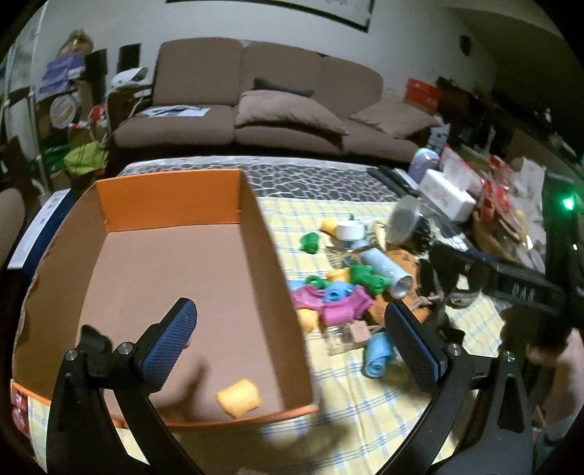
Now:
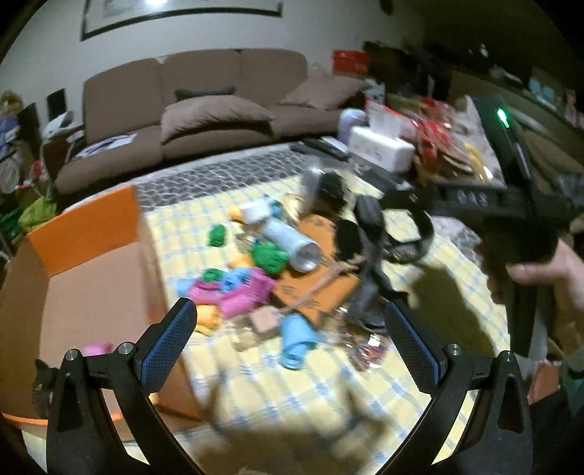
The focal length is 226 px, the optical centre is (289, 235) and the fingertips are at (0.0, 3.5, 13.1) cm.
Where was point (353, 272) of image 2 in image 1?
[428, 306]
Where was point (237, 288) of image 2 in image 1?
[341, 300]
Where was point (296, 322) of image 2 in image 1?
[384, 339]
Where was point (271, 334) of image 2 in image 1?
[360, 346]
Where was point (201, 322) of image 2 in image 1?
[302, 324]
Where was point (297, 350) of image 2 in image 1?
[381, 362]
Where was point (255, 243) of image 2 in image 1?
[347, 260]
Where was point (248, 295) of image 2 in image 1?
[350, 308]
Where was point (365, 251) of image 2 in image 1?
[439, 291]
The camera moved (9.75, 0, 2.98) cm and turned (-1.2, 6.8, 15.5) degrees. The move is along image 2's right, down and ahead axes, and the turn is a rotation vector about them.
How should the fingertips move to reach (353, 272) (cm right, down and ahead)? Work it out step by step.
In image 1: (428, 306)
Lens distortion: too large to triangulate
Depth: about 23.5 cm
Right of the camera: about 6.8 cm
Down from the camera: about 3.9 cm
Offset = (right, down, depth) - fingertips = (6.8, 3.9, 23.5) - (0.0, 3.5, 13.1) = (6.8, 0.4, 10.4) cm
Between the fingers? no
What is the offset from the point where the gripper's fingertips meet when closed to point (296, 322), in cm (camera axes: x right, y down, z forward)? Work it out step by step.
In image 1: (384, 339)
Lens distortion: too large to triangulate
Depth: about 19.6 cm
Right of the camera: about 0.6 cm
Down from the camera: about 7.9 cm
Offset = (right, down, depth) - fingertips = (0.6, 7.9, 19.6) - (0.0, 3.5, 13.1) = (0.6, 4.4, 6.5) cm
Between the fingers? no
